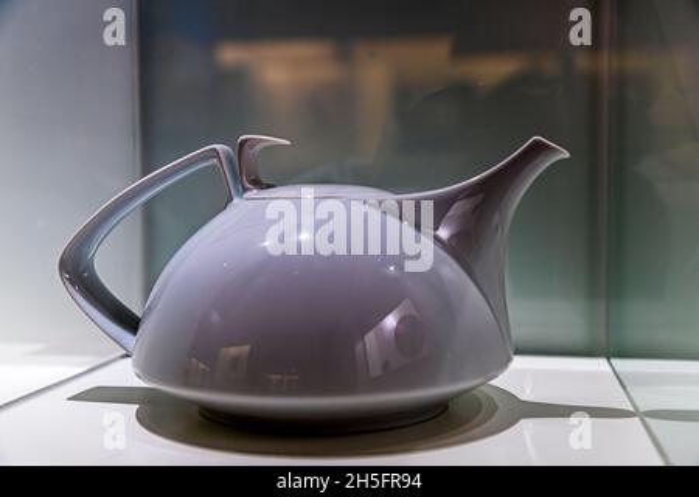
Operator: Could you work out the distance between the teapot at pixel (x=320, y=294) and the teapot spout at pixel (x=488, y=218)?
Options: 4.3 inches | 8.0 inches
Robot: 4.3 inches
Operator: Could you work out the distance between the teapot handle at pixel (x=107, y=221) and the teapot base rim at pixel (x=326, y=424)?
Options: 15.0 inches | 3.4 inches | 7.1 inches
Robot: 7.1 inches
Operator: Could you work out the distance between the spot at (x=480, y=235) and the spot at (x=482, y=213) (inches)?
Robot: 0.5 inches
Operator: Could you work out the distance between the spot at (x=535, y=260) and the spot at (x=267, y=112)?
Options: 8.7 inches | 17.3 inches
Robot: 8.7 inches
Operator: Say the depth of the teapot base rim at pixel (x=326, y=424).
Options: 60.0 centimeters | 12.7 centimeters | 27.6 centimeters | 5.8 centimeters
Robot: 60.0 centimeters
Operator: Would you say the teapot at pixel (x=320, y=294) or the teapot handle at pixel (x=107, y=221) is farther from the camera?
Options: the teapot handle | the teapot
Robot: the teapot handle
